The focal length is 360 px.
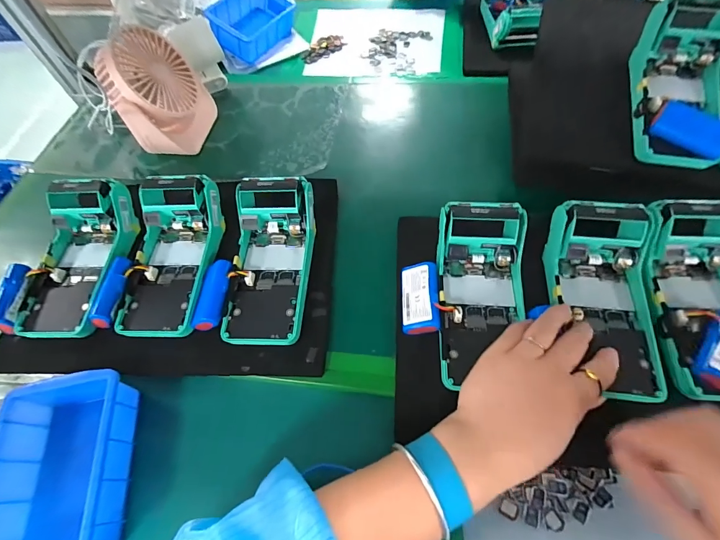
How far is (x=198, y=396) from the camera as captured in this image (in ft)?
1.10

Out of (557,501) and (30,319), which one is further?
(30,319)

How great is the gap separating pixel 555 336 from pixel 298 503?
0.22 m

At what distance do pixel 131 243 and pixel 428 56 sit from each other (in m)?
0.54

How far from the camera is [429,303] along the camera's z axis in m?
0.32

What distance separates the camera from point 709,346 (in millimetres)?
287

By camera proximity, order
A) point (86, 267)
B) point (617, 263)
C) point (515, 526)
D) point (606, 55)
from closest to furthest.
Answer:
1. point (515, 526)
2. point (617, 263)
3. point (86, 267)
4. point (606, 55)

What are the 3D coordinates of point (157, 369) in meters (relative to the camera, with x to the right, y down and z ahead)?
(-0.191, 0.094, 0.336)

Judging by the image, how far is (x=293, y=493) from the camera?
0.22 m

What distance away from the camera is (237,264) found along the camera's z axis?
368 millimetres

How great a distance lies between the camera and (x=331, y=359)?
13.43 inches

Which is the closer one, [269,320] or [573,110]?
[269,320]

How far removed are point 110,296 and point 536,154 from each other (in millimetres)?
512

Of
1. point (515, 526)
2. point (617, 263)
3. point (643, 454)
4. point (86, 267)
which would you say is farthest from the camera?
point (86, 267)

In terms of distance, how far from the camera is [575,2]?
436 mm

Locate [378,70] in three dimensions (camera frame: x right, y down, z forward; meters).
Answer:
(0.031, -0.336, 0.598)

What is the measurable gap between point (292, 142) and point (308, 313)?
272 millimetres

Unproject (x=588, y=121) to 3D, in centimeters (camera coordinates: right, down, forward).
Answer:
(27.9, -18.1, 43.5)

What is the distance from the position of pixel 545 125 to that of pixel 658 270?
8.51 inches

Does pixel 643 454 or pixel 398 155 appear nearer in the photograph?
pixel 643 454

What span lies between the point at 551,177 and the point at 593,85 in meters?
0.11

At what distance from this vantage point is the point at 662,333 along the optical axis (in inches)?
12.18

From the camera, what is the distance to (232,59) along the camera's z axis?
0.63 metres
